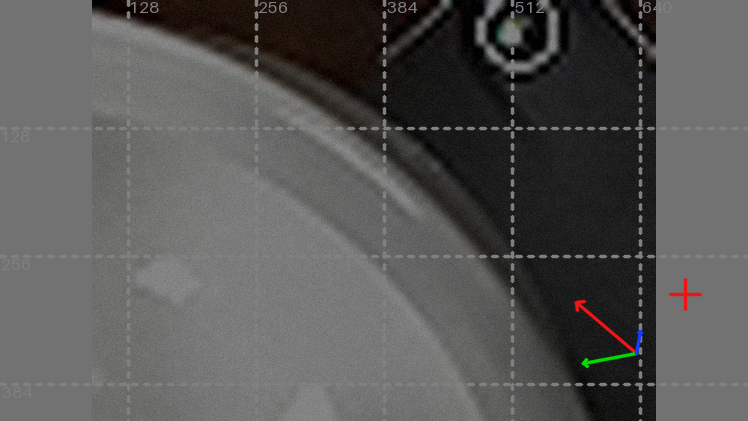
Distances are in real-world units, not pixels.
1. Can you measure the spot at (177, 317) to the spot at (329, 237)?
4.0 centimetres
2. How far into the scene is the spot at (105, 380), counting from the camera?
16.8 centimetres
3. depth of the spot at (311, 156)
12.0 centimetres
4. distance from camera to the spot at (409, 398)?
14.3 centimetres
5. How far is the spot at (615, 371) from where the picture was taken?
52.3 centimetres
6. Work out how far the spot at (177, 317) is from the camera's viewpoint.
16.2 centimetres
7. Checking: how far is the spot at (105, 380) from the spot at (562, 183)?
39.6 centimetres
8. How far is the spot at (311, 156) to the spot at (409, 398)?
4.9 centimetres
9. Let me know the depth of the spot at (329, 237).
14.1 centimetres
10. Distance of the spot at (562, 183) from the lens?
51.9 centimetres
